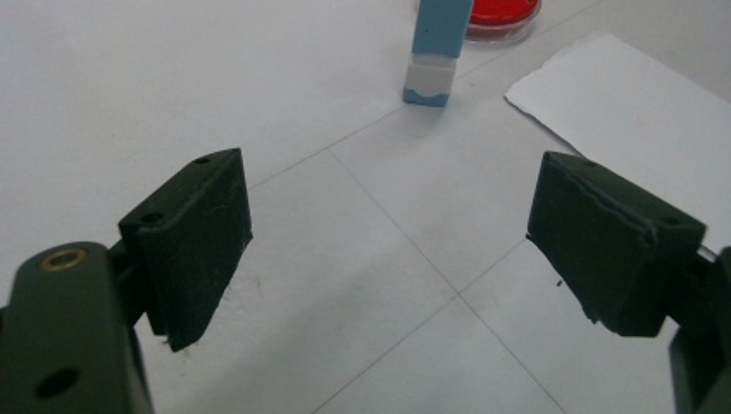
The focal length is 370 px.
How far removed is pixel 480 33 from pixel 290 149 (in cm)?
13.8

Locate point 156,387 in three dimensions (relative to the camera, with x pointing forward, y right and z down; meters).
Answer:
(0.121, -0.068, 0.059)

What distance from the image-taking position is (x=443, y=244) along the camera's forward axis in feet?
0.502

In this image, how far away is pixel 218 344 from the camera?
0.129 metres

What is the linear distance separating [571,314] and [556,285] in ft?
0.039

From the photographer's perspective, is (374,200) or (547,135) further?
(547,135)

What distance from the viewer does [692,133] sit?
0.193 meters

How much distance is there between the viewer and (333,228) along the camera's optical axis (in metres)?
0.155

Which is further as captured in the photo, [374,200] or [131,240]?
[374,200]

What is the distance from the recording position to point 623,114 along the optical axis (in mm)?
198

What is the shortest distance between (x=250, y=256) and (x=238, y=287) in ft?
0.043

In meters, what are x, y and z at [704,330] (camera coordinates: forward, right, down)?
(0.060, 0.055, 0.020)

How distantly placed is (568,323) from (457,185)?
70 mm

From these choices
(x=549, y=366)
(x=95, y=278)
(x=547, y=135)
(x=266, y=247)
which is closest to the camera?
(x=95, y=278)

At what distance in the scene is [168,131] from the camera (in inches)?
7.06

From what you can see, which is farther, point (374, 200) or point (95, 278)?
point (374, 200)

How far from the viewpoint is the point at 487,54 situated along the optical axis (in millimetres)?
221

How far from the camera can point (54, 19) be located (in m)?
0.223

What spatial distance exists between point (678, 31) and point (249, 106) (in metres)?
0.278

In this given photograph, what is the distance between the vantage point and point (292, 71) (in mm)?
206

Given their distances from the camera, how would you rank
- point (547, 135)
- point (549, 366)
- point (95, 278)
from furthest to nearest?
point (547, 135) → point (549, 366) → point (95, 278)

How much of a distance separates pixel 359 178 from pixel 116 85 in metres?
0.141

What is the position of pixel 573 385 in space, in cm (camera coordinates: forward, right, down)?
(12.6, 7.1, 6.1)
